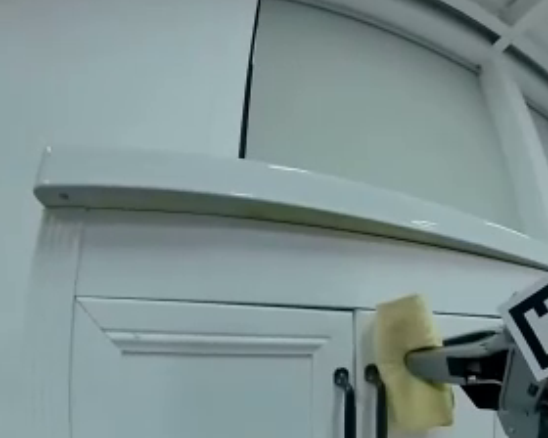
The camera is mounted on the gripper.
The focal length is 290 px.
Tell me how far into the scene pixel 396,77 sits, measured from the camera. Reply in plain English.

From where the picture was taken, pixel 396,77 is about 5.3 feet away.

Depth to pixel 408,167, please. Reply in plain English.

The depth of pixel 408,167 is 4.3 feet.

Tell me how far into the scene pixel 304,81 sits, measured from the camera. Reply in plain English.

From the lens, pixel 304,81 is about 4.6 feet away.

What's the range from the camera to pixel 81,429? Reply in plain English.

The image puts pixel 81,429 at a depth of 0.7 feet.

